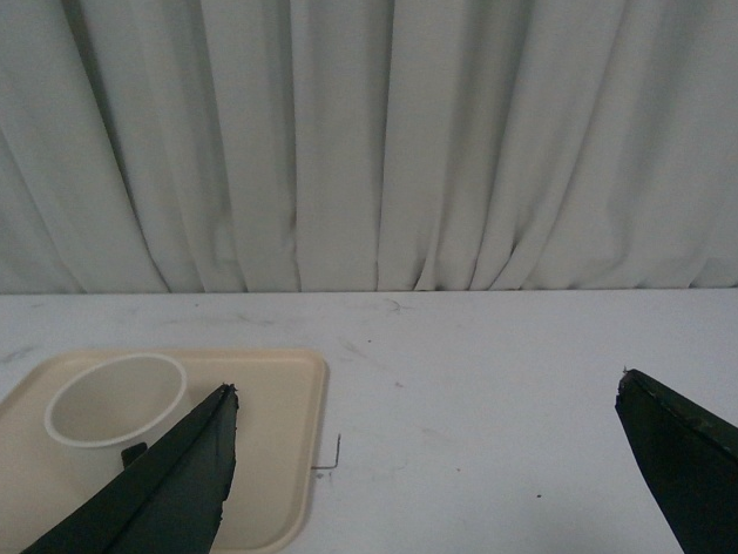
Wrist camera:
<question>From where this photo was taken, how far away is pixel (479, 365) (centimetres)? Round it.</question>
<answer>50cm</answer>
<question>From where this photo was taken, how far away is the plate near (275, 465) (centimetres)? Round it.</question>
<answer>39cm</answer>
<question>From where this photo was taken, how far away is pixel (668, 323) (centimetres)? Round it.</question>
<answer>56cm</answer>
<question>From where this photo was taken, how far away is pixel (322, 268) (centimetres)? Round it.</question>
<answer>58cm</answer>
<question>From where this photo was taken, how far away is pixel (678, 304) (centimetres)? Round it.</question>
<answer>59cm</answer>
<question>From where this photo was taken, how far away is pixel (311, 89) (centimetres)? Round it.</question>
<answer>45cm</answer>
